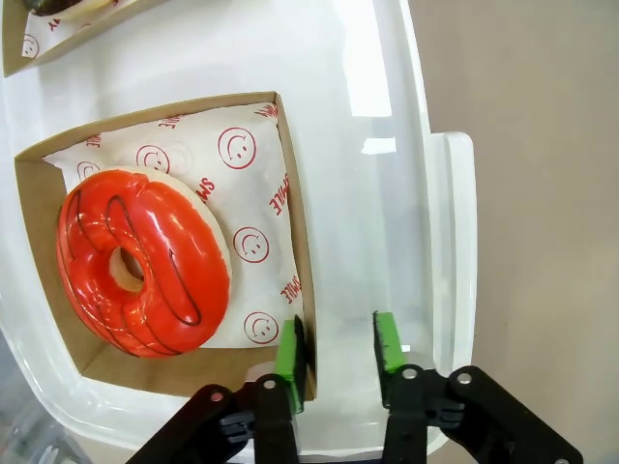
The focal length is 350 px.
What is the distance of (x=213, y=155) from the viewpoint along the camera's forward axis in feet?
0.489

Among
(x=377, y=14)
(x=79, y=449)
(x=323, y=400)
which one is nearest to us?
(x=377, y=14)

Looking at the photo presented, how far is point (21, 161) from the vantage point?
0.131m

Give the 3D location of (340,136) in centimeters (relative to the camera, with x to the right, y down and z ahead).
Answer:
(1.3, -4.1, 14.1)

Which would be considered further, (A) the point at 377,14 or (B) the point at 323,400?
(B) the point at 323,400

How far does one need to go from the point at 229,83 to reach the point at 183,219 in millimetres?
62

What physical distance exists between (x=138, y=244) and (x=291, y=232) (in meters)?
0.065

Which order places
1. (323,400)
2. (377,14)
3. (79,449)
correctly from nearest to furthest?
1. (377,14)
2. (323,400)
3. (79,449)

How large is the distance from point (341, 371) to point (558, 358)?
0.464ft

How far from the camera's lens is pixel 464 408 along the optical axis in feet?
0.299

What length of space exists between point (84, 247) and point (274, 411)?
108 mm

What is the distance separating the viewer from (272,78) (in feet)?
0.449

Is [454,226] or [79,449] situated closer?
[454,226]

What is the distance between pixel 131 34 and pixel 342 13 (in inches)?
3.96

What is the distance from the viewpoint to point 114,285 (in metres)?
0.143

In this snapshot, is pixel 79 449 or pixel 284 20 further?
pixel 79 449

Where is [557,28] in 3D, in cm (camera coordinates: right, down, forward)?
(12.4, -10.4, 12.0)

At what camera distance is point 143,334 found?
13.9cm

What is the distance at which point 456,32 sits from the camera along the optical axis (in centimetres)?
12.9

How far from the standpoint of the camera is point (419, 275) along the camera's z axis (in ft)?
0.497

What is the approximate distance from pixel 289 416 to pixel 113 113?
6.11 inches

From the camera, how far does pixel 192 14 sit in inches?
5.11

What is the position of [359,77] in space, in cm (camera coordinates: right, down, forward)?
(2.1, -6.5, 13.2)
